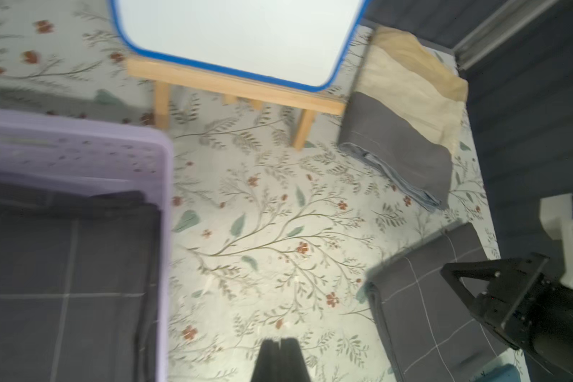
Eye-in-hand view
How far forward is the lilac basket at (165, 223), measured from the fingertips along where the gripper points? A rough figure will do. Tell me briefly. Still 0.11 m.
How far sideways must you move the gripper to be aligned with the lilac basket at (165, 223)? A rough figure will do. Tell me briefly. Around 0.09 m left.
lateral delta fingertips to the folded pillowcase at (37, 297)
A rough figure will do. Tell me briefly. From here, 0.21 m left.
